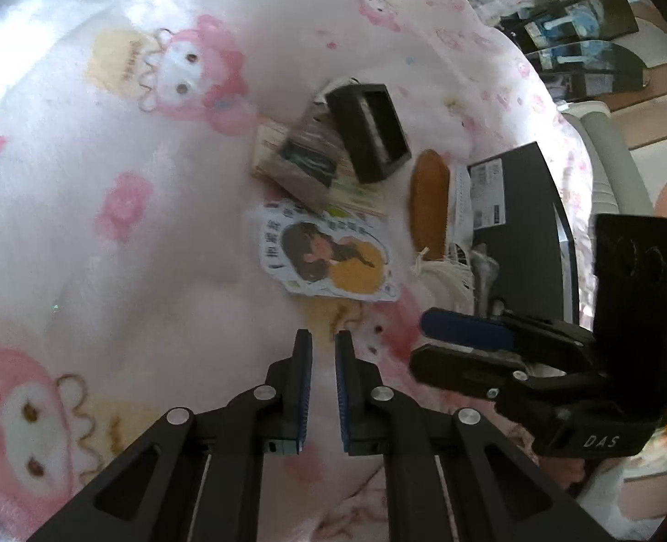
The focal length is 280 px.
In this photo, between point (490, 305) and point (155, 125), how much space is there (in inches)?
11.55

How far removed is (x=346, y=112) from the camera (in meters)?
0.164

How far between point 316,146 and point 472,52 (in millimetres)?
666

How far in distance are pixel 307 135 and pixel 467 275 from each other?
0.585 ft

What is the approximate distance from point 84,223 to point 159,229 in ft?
0.117

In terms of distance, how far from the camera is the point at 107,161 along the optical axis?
85 millimetres

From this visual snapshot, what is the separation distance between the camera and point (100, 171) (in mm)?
84

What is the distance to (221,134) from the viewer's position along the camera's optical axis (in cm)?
12.3

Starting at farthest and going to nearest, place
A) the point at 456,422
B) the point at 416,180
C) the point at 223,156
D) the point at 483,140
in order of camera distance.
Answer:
the point at 483,140 → the point at 416,180 → the point at 223,156 → the point at 456,422

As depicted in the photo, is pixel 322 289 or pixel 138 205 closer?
pixel 138 205

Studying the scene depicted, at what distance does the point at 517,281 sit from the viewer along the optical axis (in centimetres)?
22.7

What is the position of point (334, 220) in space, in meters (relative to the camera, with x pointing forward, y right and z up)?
(0.161, 0.001, 0.029)

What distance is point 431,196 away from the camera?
22.6 cm

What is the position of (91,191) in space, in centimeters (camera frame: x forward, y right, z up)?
(8.1, -10.0, 3.3)

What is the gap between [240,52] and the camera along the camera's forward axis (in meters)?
0.129

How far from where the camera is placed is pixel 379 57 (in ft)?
0.728

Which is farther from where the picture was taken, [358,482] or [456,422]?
[358,482]

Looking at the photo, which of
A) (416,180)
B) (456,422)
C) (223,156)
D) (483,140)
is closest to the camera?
(456,422)

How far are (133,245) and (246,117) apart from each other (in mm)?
90

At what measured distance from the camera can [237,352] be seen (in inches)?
4.77

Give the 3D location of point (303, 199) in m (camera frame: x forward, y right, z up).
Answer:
(0.150, -0.016, 0.039)

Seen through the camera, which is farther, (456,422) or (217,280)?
(217,280)

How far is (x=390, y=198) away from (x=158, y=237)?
0.151 metres
